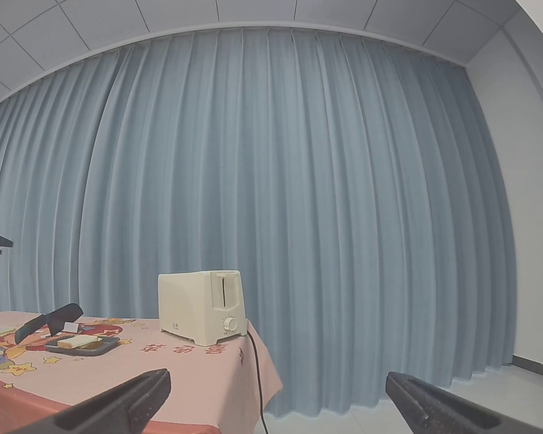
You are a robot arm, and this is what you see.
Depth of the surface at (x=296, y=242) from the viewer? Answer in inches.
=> Maybe 51.0in.
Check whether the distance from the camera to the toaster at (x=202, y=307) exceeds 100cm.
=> No
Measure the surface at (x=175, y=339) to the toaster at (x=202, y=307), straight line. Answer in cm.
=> Roughly 13.2cm in a straight line.
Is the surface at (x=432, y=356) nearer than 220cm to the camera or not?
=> Yes
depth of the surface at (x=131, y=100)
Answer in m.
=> I'd say 1.472m.
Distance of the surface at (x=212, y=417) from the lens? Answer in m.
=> Roughly 0.182m.
